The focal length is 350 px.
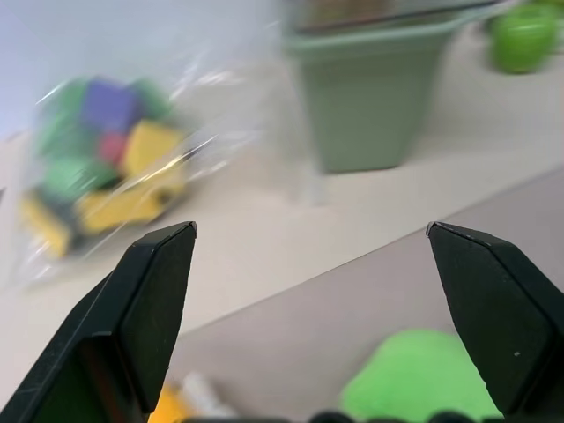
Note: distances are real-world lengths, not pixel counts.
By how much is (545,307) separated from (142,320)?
2.89 inches

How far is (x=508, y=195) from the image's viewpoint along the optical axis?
1.028 ft

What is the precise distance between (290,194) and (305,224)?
0.041 meters

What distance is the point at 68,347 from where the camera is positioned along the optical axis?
0.056m

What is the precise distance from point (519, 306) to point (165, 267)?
0.238ft

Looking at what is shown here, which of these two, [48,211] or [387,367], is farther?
[48,211]

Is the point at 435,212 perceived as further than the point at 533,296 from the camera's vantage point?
Yes

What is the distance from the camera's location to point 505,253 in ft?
0.242

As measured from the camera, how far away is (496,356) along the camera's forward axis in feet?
0.235

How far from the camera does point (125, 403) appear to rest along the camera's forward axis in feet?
0.210

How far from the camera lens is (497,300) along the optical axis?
7.2 centimetres

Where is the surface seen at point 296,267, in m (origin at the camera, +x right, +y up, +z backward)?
(0.013, -0.045, -0.292)

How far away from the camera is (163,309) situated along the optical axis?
7.5 centimetres

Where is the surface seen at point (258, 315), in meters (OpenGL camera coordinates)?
(-0.018, -0.078, -0.267)

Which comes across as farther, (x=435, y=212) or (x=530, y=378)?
(x=435, y=212)

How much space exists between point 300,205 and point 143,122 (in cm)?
18.6

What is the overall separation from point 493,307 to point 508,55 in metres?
0.460

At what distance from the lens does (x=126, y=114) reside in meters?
0.356

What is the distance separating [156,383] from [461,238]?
0.079 meters

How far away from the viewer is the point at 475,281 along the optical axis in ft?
0.262

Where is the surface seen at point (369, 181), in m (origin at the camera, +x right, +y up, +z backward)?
(0.088, 0.031, -0.347)

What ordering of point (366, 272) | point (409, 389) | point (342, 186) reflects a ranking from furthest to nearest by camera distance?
point (342, 186) → point (366, 272) → point (409, 389)

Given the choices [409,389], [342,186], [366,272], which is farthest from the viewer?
[342,186]
